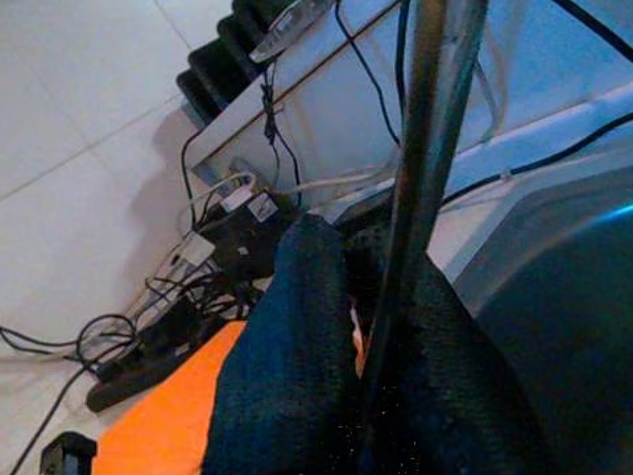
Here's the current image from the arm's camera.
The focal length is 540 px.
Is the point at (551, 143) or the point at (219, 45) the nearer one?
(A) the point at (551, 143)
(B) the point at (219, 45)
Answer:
A
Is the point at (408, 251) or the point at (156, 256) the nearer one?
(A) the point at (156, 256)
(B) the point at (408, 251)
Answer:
B
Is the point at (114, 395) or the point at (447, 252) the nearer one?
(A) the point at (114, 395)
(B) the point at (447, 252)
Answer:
B
